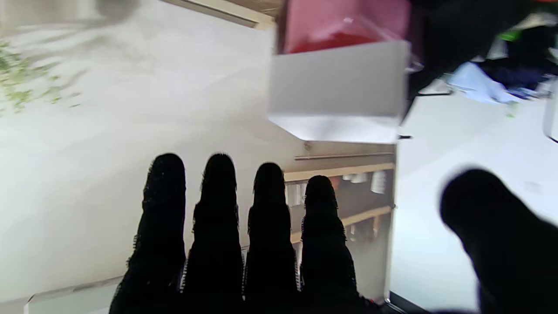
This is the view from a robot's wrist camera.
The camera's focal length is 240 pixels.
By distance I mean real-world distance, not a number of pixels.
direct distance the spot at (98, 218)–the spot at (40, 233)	97 millimeters.
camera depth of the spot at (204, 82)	615 millimeters.
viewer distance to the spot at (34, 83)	441 millimeters.
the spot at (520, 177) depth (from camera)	1714 millimeters.
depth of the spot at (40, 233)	463 millimeters.
